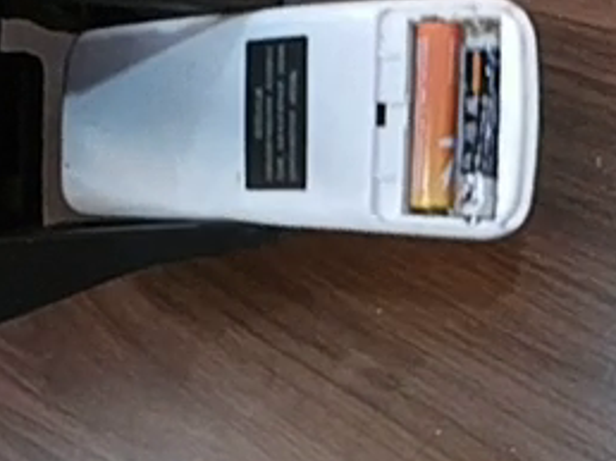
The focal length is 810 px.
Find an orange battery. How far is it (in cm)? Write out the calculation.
Pixel: (438, 39)
Edge pixels: (432, 211), (438, 23)
Apparent size = sqrt((438 - 432)**2 + (211 - 23)**2) = 188 px
Real size ~ 4.3 cm
Distance = focal length * real size / apparent size = 810 * 4.3 / 188 = 18.5 cm
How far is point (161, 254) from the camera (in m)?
0.191
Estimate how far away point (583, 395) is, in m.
0.220
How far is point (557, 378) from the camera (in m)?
0.223
